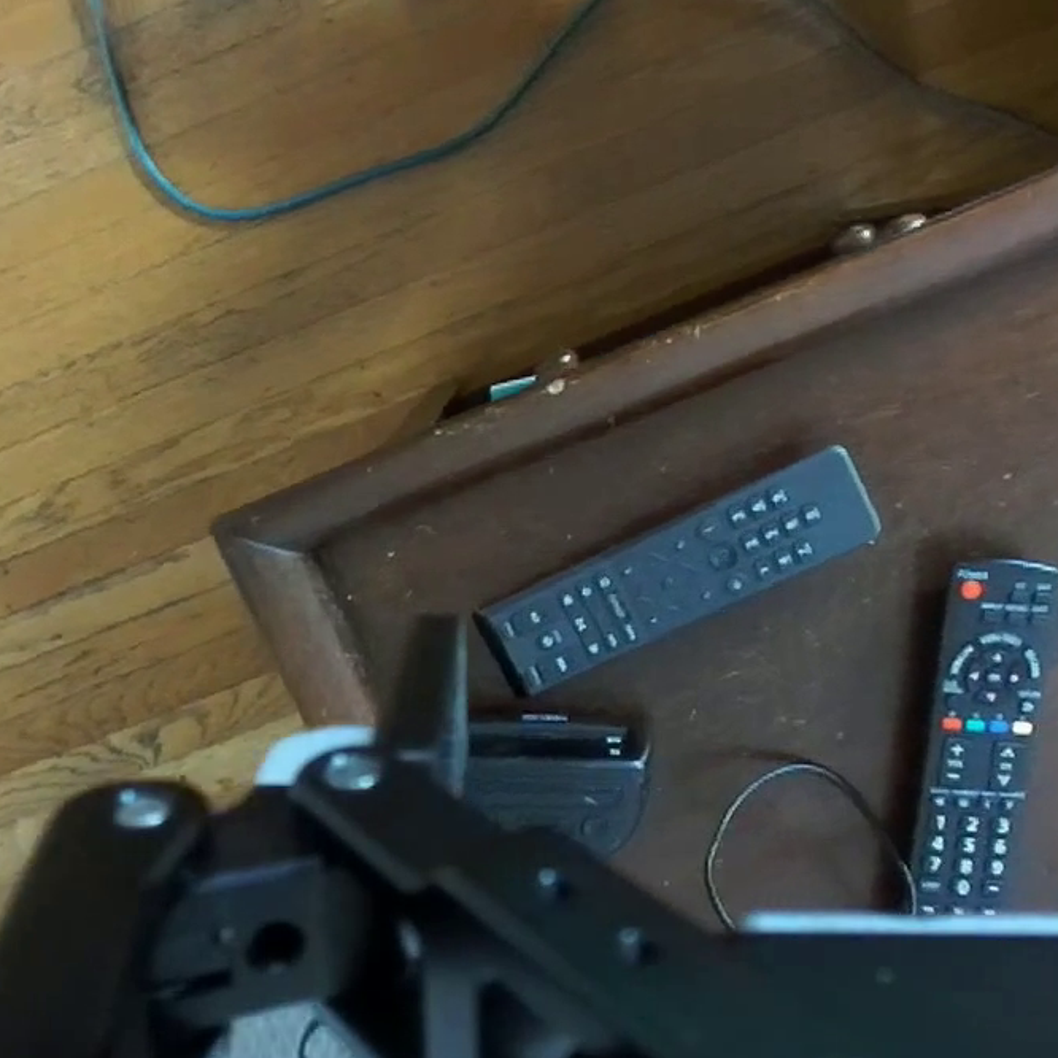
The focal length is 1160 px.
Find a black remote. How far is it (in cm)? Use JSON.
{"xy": [795, 518], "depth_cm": 50.1}
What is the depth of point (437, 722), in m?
0.129
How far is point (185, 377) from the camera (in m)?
1.178
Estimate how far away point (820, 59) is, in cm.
110.3
